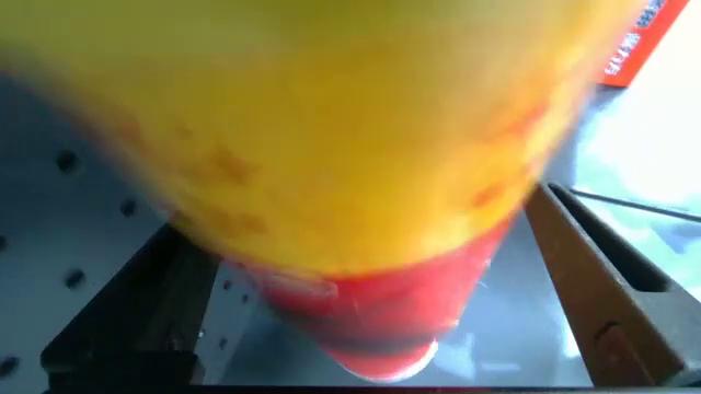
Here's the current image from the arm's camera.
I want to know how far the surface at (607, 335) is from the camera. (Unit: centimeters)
About 7.9 centimeters.

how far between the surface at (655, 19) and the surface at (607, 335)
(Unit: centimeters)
About 24.7 centimeters.

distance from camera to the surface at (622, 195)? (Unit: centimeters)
About 22.9 centimeters.

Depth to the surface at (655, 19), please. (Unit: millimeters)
About 225 millimeters.

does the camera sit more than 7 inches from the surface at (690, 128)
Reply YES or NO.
YES.

